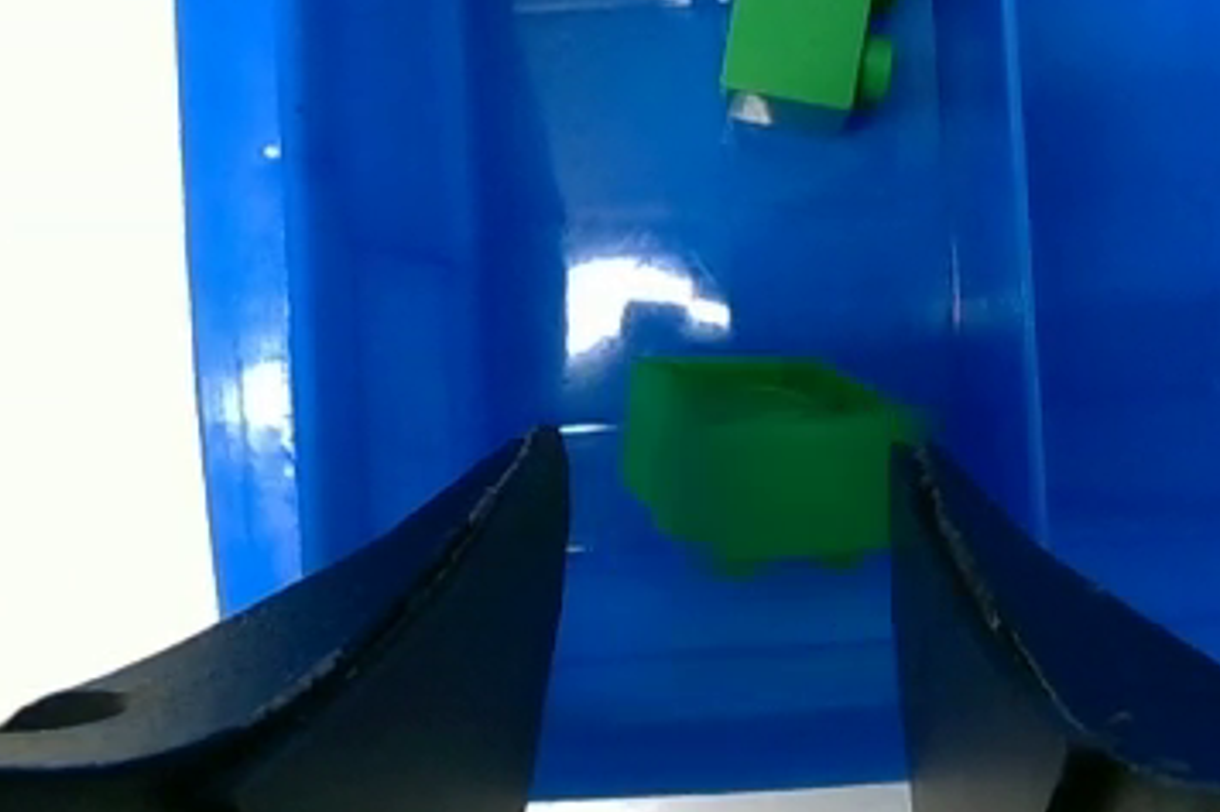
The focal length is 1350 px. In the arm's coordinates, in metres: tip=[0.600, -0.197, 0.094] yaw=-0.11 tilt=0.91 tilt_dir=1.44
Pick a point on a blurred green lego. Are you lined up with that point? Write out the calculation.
Blurred green lego: pixel (765, 453)
Going straight down, the gripper lands at: (726, 448)
Offset right in the image ≈ 0.005 m
Offset up in the image ≈ 0.000 m
Image right, in the arm's axes = (cos(yaw), sin(yaw)) = (cos(-0.11), sin(-0.11)) = (0.994, -0.110)
Image up, in the arm's axes = (-sin(yaw), cos(yaw)) = (0.110, 0.994)
Move = offset right × image right + offset up × image up = 0.005 × (0.994, -0.110) + 0.000 × (0.110, 0.994) = (0.005, -0.001) m
Target = tip + move = (0.600, -0.197) + (0.005, -0.001) = (0.605, -0.198) m
Length of the move = √(0.005² + (-0.001)²) = 0.005 m
Lined up (within 0.02 m)? 0.005 < 0.02, so yes
